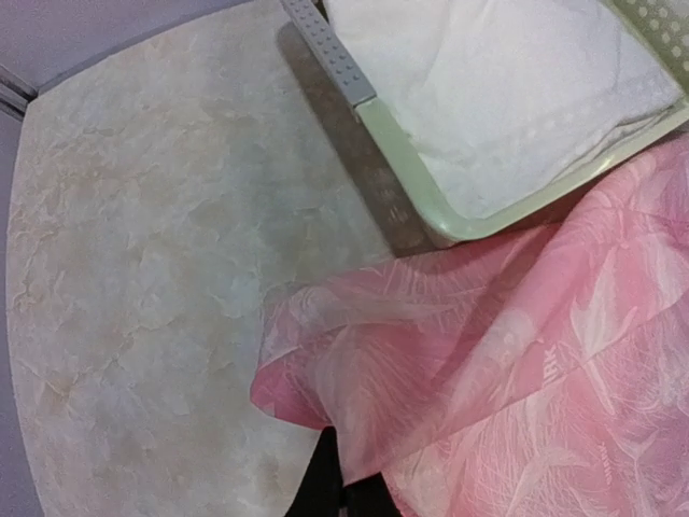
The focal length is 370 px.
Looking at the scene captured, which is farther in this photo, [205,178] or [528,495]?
[205,178]

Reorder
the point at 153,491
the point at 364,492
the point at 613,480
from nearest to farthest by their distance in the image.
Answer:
the point at 364,492 < the point at 613,480 < the point at 153,491

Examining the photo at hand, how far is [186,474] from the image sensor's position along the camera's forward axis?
0.626 ft

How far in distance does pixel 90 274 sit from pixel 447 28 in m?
0.291

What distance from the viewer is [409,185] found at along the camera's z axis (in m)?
0.122

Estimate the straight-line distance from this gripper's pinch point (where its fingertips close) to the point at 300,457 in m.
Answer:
0.116

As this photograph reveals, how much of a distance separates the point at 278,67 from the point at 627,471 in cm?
34.1

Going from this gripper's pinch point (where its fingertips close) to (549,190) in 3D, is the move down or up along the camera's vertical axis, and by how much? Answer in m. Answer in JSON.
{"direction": "up", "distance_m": 0.076}

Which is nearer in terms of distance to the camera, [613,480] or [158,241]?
[613,480]

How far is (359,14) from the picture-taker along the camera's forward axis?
15.6cm

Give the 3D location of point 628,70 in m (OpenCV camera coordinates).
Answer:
(0.202, -0.128, 0.181)

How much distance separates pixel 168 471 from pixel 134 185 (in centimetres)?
19.7

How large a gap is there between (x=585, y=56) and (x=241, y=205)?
25.3 cm

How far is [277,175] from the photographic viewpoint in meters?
0.217

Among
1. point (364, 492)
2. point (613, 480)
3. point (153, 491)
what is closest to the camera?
point (364, 492)

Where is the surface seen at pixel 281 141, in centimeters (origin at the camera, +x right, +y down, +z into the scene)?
(-3.8, -7.0, 22.1)

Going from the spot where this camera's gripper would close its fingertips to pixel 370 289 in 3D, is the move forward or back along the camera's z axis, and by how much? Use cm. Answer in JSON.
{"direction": "forward", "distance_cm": 8.9}

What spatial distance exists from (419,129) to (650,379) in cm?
19.4

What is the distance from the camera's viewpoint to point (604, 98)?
0.181 m

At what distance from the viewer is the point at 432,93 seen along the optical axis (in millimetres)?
179

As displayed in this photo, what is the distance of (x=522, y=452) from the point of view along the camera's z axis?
0.144m

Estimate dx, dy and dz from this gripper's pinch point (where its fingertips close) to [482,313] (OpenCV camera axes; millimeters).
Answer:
(65, -24, 68)

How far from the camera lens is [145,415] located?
200mm

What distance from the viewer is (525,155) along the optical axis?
0.605ft

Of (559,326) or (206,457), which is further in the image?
(206,457)

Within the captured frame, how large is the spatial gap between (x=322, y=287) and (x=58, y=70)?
1.205ft

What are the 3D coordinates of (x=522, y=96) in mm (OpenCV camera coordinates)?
(109, -94, 188)
